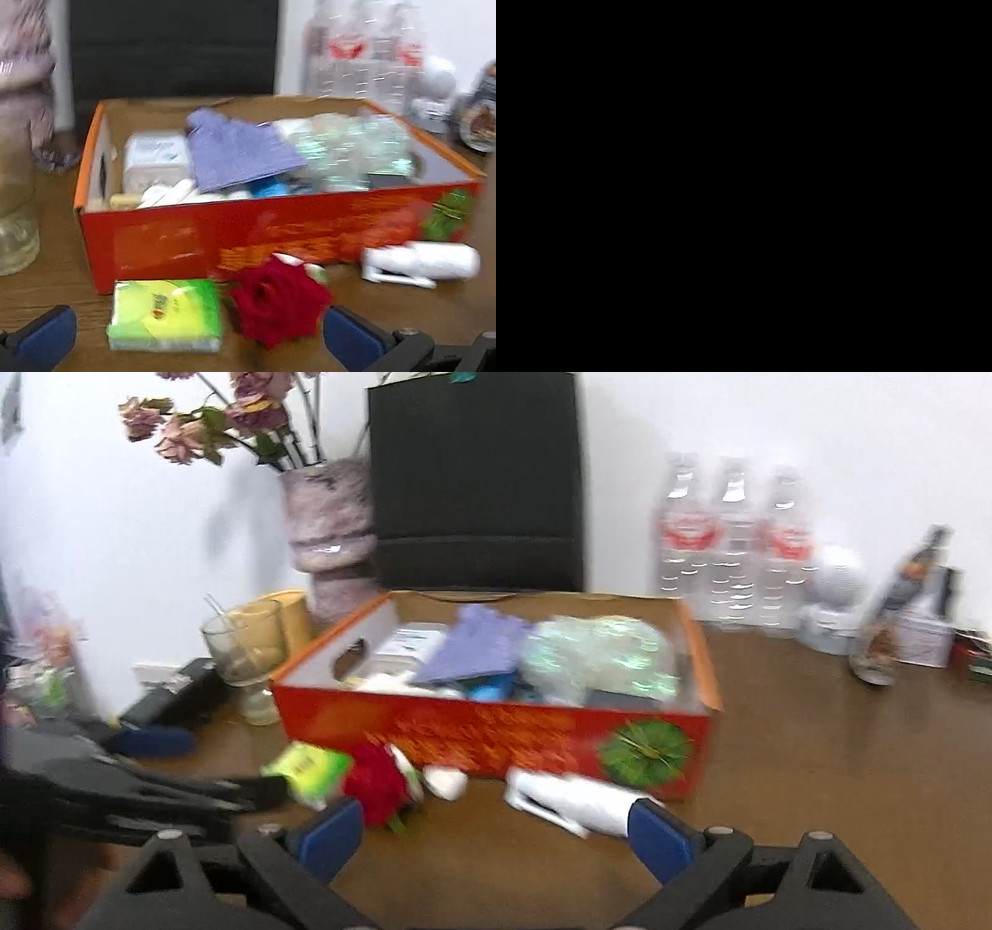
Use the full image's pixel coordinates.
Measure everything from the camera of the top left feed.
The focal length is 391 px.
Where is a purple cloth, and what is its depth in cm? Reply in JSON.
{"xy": [240, 150], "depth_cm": 36.7}
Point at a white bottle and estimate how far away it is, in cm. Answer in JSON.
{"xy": [422, 262], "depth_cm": 25.2}
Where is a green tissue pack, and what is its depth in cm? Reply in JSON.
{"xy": [164, 315], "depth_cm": 22.2}
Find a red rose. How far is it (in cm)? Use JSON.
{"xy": [279, 301], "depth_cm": 22.0}
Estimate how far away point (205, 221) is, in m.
0.239
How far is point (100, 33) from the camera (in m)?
0.418
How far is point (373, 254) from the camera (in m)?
0.270
